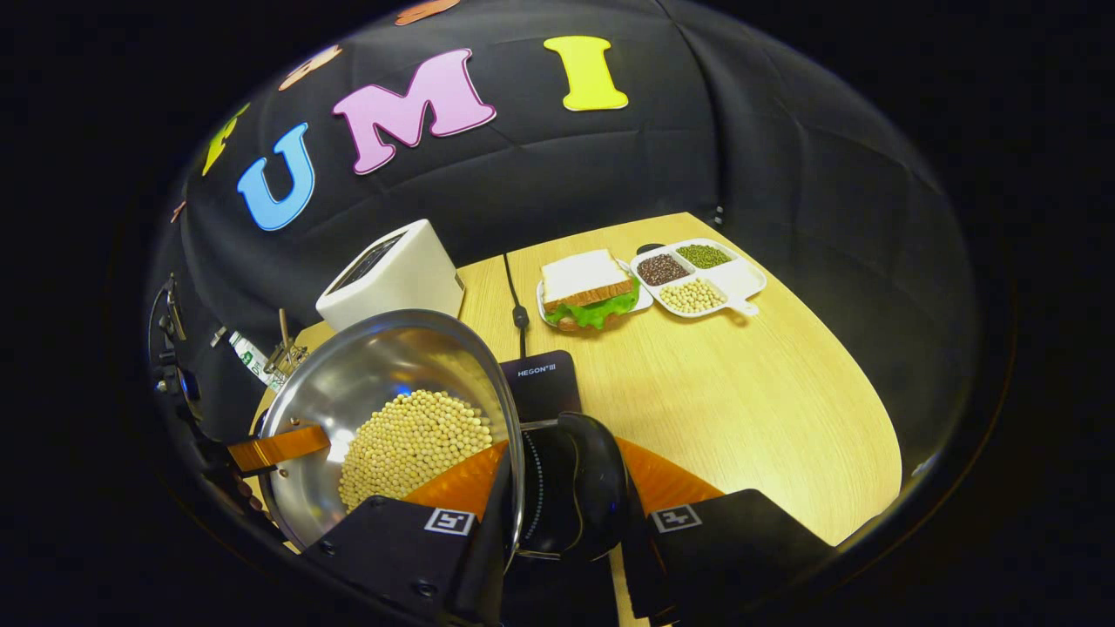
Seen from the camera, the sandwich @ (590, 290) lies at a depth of 29 centimetres.
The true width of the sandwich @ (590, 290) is 11 centimetres.
